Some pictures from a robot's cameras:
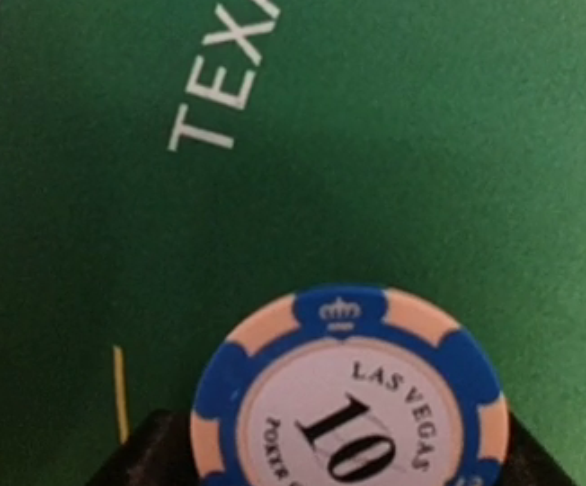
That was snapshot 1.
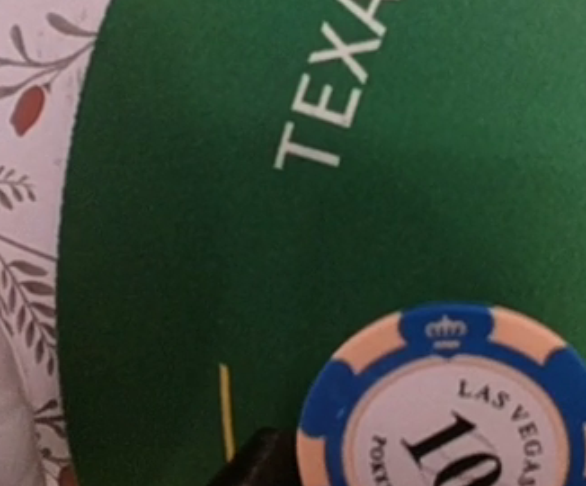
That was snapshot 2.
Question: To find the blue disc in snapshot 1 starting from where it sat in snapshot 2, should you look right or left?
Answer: Left

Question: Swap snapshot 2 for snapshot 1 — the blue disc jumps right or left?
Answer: Left

